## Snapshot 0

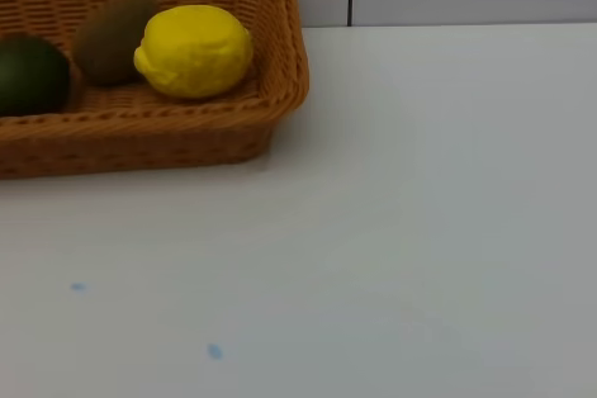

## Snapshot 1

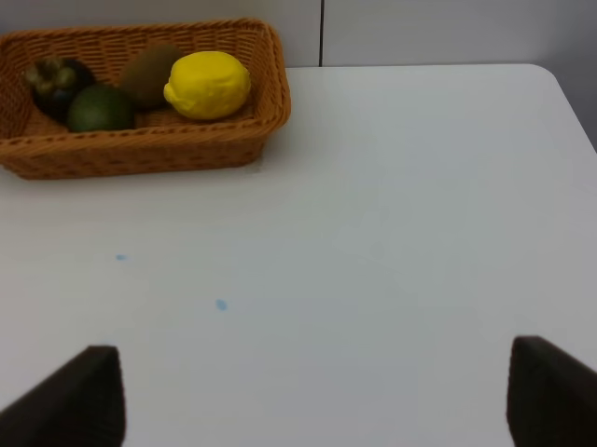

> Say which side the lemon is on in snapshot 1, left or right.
Left.
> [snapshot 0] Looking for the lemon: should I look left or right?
Left.
